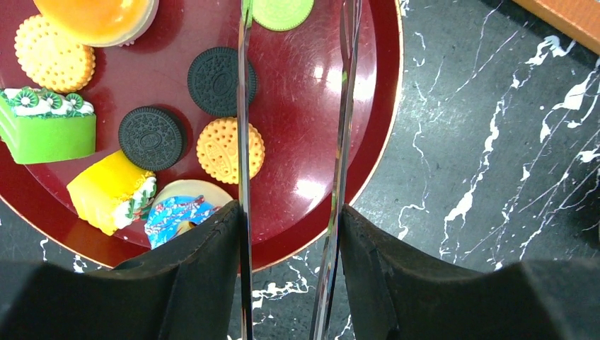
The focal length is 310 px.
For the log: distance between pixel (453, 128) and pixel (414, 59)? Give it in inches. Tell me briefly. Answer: It comes to 2 inches.
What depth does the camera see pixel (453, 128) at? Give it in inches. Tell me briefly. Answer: About 9 inches from the camera.
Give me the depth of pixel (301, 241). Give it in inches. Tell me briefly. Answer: Around 9 inches.
